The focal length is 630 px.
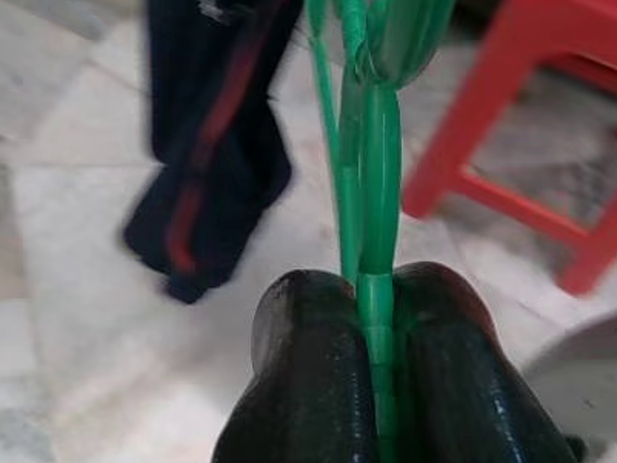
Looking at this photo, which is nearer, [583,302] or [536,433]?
[536,433]

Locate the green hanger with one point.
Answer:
[368, 154]

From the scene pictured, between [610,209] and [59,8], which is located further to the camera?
[59,8]

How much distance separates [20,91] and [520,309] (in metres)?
0.888

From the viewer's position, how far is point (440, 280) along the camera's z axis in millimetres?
85

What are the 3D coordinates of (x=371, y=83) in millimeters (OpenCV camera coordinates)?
(9, -20, 85)

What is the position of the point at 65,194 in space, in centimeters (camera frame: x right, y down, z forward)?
(-37.5, -5.6, 98.2)

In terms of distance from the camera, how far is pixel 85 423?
82.3 centimetres

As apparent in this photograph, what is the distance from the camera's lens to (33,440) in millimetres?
809

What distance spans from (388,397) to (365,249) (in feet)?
0.075

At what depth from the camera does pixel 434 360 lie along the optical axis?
0.068 m

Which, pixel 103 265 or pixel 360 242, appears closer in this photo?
pixel 360 242

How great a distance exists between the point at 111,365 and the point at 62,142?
389 mm

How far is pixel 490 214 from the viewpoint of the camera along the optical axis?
1.002m

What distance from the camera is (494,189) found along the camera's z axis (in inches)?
35.19

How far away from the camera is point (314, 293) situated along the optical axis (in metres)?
0.083

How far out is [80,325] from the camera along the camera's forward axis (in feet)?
2.904

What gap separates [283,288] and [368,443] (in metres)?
0.032
